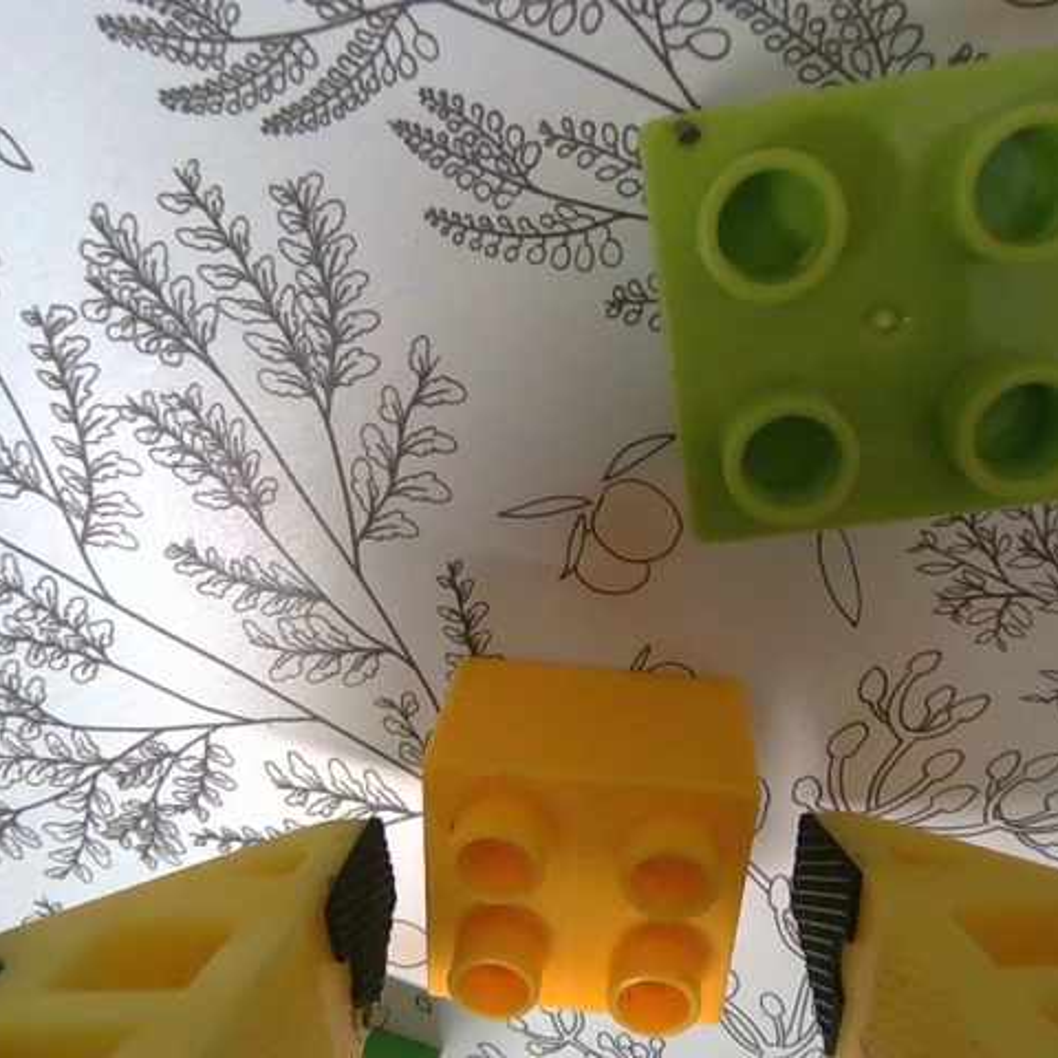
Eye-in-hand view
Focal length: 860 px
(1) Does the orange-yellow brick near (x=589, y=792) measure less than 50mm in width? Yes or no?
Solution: yes
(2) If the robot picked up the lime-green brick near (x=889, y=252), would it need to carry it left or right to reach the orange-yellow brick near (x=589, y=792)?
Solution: left
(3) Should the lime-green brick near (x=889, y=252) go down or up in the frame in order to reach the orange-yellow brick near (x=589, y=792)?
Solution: down
